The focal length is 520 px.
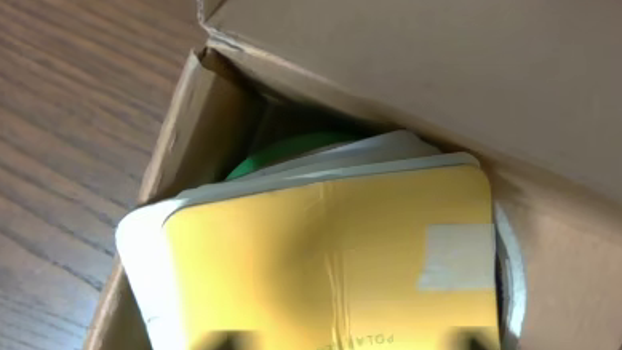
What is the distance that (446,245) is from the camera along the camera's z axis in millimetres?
118

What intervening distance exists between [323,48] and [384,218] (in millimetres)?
46

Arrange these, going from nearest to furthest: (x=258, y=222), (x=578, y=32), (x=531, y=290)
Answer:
(x=258, y=222) < (x=578, y=32) < (x=531, y=290)

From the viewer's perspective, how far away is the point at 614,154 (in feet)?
0.434

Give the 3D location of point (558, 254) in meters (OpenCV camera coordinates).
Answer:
(0.107, 0.035, 0.216)

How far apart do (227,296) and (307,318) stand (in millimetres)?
19

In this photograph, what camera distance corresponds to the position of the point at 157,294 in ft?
0.381

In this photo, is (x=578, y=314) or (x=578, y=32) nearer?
(x=578, y=32)

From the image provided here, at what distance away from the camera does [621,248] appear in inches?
8.46

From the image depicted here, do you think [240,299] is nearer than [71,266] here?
Yes

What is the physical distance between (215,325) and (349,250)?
0.111ft

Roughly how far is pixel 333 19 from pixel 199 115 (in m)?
0.044

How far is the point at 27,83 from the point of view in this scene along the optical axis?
8.76 inches

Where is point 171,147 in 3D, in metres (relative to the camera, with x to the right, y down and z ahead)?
(-0.032, -0.006, 0.124)

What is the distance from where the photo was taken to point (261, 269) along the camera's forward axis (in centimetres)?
11.5

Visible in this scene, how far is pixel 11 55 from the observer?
0.729 feet

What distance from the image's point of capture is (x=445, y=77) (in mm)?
135

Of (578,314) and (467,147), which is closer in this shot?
(467,147)

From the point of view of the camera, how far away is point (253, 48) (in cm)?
12.5

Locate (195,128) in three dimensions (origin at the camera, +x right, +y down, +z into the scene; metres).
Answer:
(-0.028, -0.011, 0.128)

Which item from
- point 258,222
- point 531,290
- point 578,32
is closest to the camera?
point 258,222

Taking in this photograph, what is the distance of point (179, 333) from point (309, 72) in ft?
0.218

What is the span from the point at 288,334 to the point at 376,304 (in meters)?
0.021
